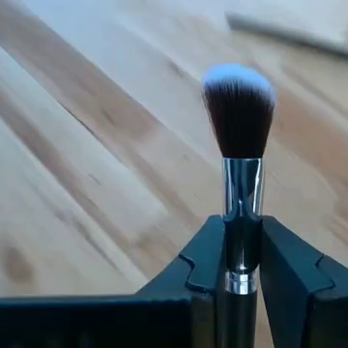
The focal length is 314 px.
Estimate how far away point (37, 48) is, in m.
0.28
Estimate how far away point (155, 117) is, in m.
0.24
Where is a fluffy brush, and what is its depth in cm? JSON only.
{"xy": [238, 136], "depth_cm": 8.8}
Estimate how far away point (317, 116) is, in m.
0.22
